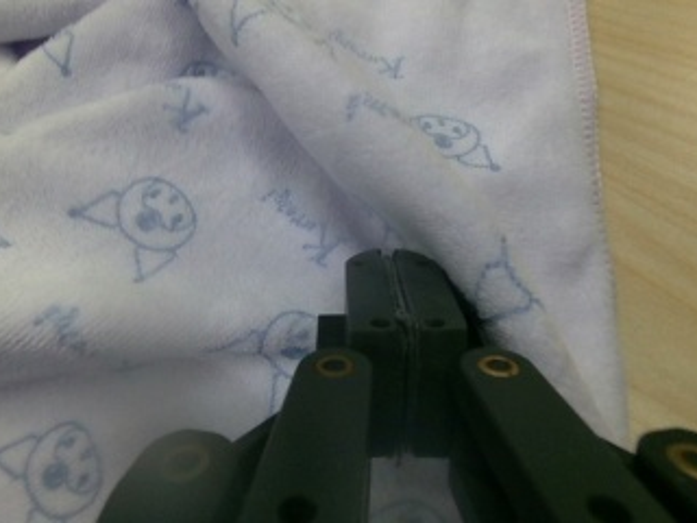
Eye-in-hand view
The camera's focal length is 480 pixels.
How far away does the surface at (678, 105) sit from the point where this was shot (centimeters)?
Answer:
The camera is 13.1 centimeters from the surface at (678, 105).
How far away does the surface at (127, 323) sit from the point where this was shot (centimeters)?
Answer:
The camera is 9.9 centimeters from the surface at (127, 323).
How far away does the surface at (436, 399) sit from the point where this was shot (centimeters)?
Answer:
The camera is 7.8 centimeters from the surface at (436, 399).
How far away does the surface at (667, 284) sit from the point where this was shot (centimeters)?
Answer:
The camera is 11.1 centimeters from the surface at (667, 284).
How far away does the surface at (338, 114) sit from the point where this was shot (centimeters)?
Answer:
The camera is 10.1 centimeters from the surface at (338, 114).
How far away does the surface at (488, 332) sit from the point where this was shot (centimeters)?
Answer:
The camera is 8.7 centimeters from the surface at (488, 332).
